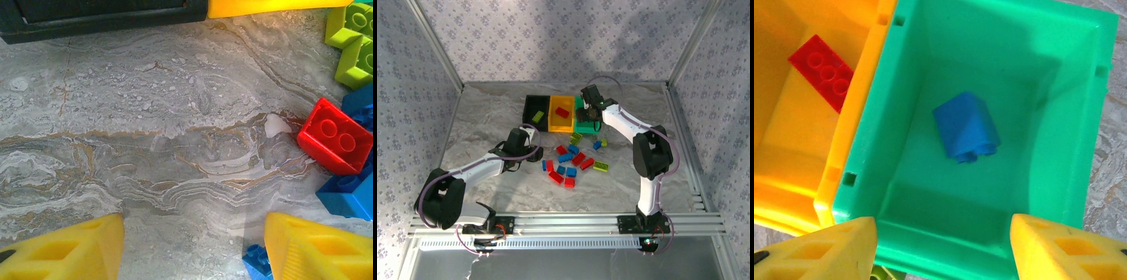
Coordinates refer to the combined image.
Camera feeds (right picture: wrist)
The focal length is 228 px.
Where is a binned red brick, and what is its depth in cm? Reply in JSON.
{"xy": [824, 72], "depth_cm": 18.1}
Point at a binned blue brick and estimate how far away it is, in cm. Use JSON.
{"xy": [964, 127], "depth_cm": 16.9}
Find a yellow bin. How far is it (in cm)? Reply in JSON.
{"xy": [865, 88], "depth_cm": 12.1}
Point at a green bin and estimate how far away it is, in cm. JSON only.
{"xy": [1068, 116], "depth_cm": 13.0}
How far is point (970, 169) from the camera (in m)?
0.188
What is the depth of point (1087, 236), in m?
0.070
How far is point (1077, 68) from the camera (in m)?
0.133
